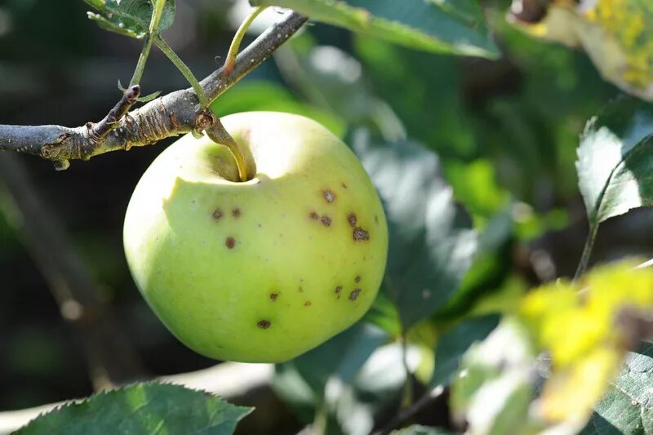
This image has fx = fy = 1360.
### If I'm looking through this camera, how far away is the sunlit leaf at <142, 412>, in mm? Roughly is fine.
The camera depth at the sunlit leaf at <142, 412> is 371 mm.

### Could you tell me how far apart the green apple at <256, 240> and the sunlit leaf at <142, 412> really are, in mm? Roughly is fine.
A string stretched from the green apple at <256, 240> to the sunlit leaf at <142, 412> would measure 63 mm.

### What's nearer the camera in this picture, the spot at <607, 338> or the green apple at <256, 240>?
Of the spot at <607, 338> and the green apple at <256, 240>, the camera is closer to the spot at <607, 338>.

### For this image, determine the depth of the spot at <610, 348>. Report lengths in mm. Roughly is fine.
The spot at <610, 348> has a depth from the camera of 261 mm.

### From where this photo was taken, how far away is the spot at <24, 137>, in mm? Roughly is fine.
The camera is separated from the spot at <24, 137> by 344 mm.

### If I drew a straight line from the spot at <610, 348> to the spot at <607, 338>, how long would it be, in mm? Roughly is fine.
The spot at <607, 338> lies at a distance from the spot at <610, 348> of about 2 mm.

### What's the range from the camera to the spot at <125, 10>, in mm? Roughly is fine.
From the lens, the spot at <125, 10> is about 353 mm away.

